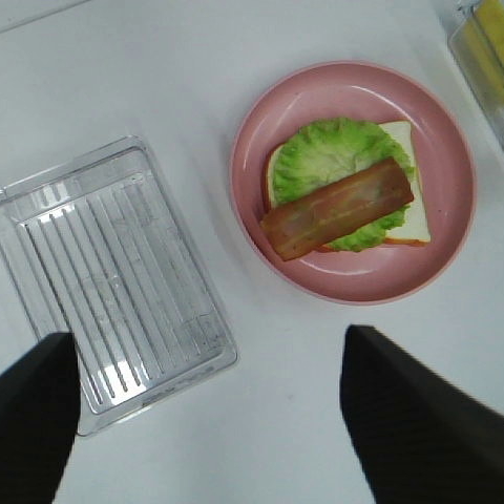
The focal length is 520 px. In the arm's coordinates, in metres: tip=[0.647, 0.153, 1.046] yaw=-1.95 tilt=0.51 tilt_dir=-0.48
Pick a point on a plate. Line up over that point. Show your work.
Plate: at (357, 89)
Going straight down, the gripper lands at: (177, 322)
Offset right in the picture ≈ 0.157 m
Offset up in the picture ≈ 0.207 m
Picture right, in the arm's axes = (cos(yaw), sin(yaw)) = (cos(-1.95), sin(-1.95)) = (-0.370, -0.929)
Picture up, in the arm's axes = (-sin(yaw), cos(yaw)) = (0.929, -0.370)
Move = offset right × picture right + offset up × picture up = 0.157 × (-0.370, -0.929) + 0.207 × (0.929, -0.370) = (0.134, -0.222) m
New position = tip + move = (0.647, 0.153) + (0.134, -0.222) = (0.781, -0.069) m
Distance to move = √(0.134² + (-0.222)²) = 0.259 m
Lined up already (within 0.02 m)? 0.259 ≥ 0.02, so no
